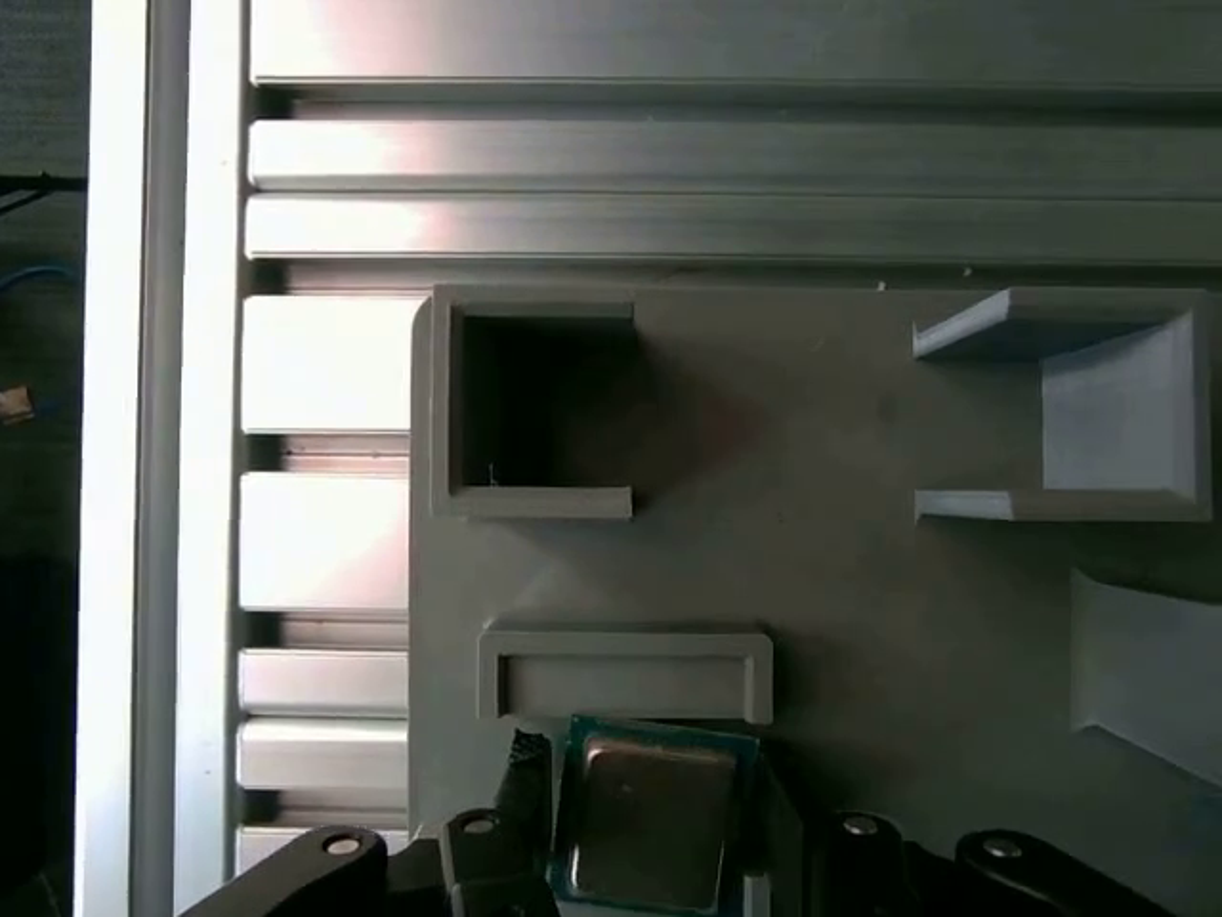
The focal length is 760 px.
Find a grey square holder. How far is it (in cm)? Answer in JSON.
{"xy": [1121, 358], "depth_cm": 13.6}
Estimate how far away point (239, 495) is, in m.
0.174
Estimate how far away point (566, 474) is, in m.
0.163
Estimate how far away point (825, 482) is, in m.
0.162
